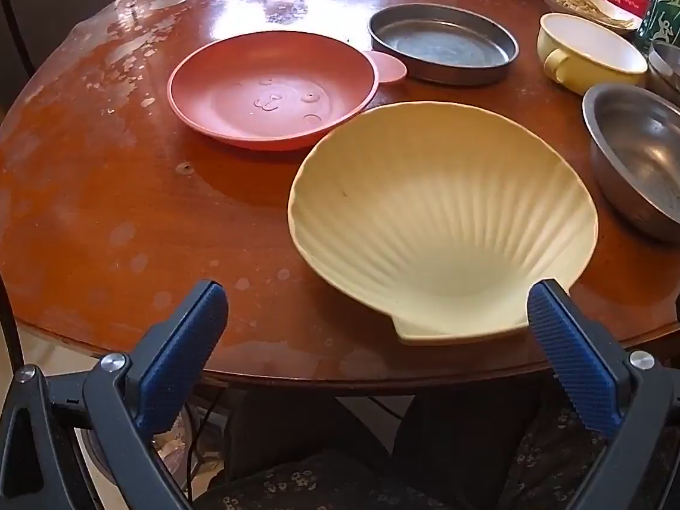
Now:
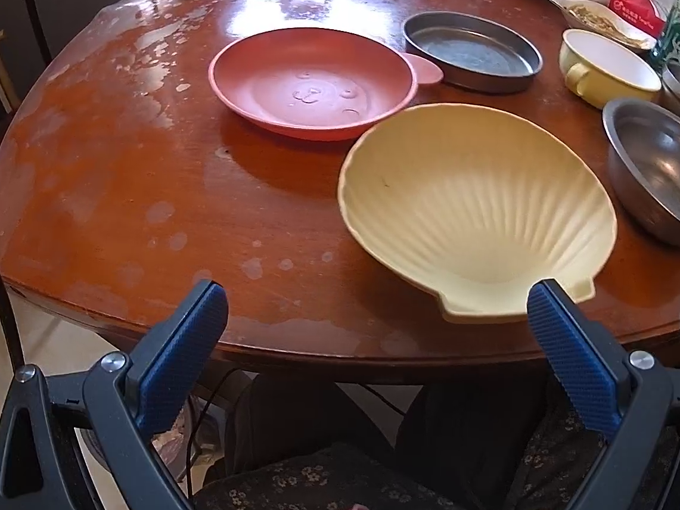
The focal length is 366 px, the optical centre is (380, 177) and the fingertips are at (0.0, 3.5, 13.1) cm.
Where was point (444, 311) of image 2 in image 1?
[399, 336]
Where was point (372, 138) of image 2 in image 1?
[326, 146]
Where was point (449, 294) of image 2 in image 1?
[406, 315]
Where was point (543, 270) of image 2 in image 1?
[518, 279]
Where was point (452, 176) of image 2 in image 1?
[417, 180]
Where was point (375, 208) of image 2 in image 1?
[331, 222]
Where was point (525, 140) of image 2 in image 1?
[497, 136]
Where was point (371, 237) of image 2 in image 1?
[325, 254]
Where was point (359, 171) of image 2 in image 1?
[312, 183]
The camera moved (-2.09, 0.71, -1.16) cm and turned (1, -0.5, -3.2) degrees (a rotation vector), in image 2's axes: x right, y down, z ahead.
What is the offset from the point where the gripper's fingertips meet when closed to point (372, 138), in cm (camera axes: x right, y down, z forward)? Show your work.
Match in image 1: (326, 146)
Lens distortion: small
With the camera's turn undone = (326, 146) rotated by (-1, 0.5, 3.2) degrees = (331, 150)
Disparity in x = 331 − 372 = -41 px
Pixels from centre = 331 − 380 = -49 px
Depth = (focal length × move right − pixels from centre × move ahead) / disparity = (366 × (-2.09) − (-49) × (-1.16)) / (-41) = (-764.94 − 56.84) / (-41) = -821.78 / (-41) = 20.0 cm
Right of the camera = (x − centre x) × depth / focal length = (372 − 380) × 20.0 / 366 = -0.4 cm
Down from the camera = (y − centre y) × depth / focal length = (138 − 177) × 20.0 / 366 = -2.1 cm
Offset = (right, down, depth) − fingertips = (-0.4, -2.1, 20.0) − (0.0, 3.5, 13.1) = (-0.4, -5.6, 6.9) cm
Would the fingertips close on that exact spot? no
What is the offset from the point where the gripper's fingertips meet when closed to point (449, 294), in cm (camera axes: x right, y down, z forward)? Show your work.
Match in image 1: (406, 315)
Lens distortion: small
With the camera's turn undone = (406, 315) rotated by (-1, 0.5, 3.2) degrees = (401, 324)
Disparity in x = 401 − 449 = -48 px
Pixels from centre = 401 − 380 = 21 px
Depth = (focal length × move right − pixels from centre × move ahead) / disparity = (366 × (-2.09) − 21 × (-1.16)) / (-48) = (-764.94 − (-24.36)) / (-48) = -740.58 / (-48) = 15.4 cm
Right of the camera ≈ 3.0 cm
Down from the camera ≈ 5.2 cm
Offset = (right, down, depth) − fingertips = (3.0, 5.2, 15.4) − (0.0, 3.5, 13.1) = (3.0, 1.7, 2.3) cm
Would the fingertips close on that exact spot? no
